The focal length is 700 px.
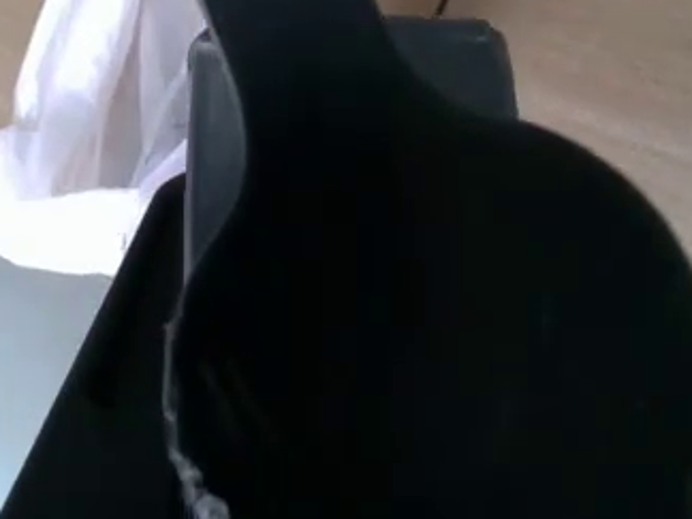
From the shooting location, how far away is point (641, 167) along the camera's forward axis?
439 mm

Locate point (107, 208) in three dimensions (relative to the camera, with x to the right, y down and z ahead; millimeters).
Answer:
(-157, -34, 441)

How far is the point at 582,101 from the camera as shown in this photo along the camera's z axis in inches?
18.05

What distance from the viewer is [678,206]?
429mm

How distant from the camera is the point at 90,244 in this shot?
18.46 inches

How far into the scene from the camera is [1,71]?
2.088 feet

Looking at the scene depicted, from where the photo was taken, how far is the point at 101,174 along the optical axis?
55.7 centimetres

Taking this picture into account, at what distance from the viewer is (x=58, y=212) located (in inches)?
17.38

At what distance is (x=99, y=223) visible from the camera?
1.480ft

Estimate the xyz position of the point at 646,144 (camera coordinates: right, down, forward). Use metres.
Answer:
(0.177, -0.070, 0.441)

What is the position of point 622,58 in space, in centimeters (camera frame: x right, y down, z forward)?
(17.0, -12.6, 45.6)

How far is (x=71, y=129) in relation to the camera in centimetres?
54.1
